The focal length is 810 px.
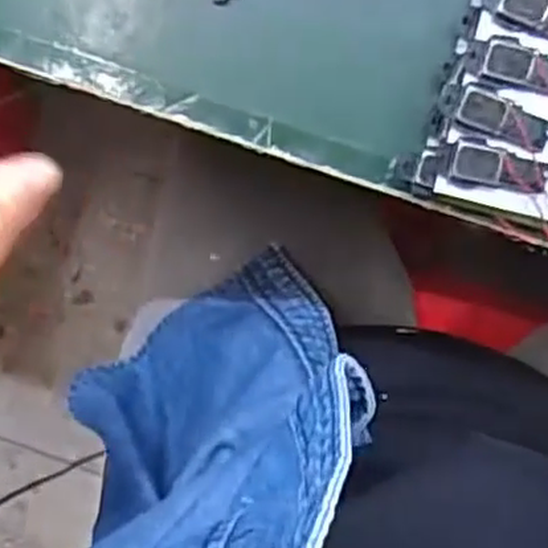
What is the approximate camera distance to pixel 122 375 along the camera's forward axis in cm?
49.6

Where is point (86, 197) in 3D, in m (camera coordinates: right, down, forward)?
(-0.238, -0.097, 1.037)

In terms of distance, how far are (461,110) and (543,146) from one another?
31 mm

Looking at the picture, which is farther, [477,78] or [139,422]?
[139,422]

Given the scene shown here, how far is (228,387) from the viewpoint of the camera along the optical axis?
41.5 centimetres

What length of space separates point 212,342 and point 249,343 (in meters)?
0.04

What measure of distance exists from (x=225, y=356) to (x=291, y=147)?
0.519 feet

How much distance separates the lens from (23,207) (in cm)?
27.0

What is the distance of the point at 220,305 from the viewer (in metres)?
0.48

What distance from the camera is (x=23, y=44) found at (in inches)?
12.37

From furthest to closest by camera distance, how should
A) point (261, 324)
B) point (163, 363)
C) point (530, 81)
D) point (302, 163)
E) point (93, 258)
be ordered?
point (93, 258) → point (163, 363) → point (261, 324) → point (302, 163) → point (530, 81)

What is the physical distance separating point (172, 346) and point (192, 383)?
0.04 metres

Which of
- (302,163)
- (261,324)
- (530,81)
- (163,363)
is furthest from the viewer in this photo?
(163,363)

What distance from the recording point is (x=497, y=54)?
0.903ft

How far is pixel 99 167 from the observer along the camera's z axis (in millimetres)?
1023

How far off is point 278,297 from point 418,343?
83 millimetres

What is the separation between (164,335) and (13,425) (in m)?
0.70

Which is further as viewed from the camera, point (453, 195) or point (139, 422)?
point (139, 422)

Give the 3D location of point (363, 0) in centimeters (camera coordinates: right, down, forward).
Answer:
(3.3, -10.0, 29.8)

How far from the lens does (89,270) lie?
1056 mm

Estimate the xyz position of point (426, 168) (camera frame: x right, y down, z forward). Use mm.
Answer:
(55, -38, 293)

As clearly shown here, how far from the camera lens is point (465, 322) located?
0.58 meters

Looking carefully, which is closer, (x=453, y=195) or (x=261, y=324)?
(x=453, y=195)
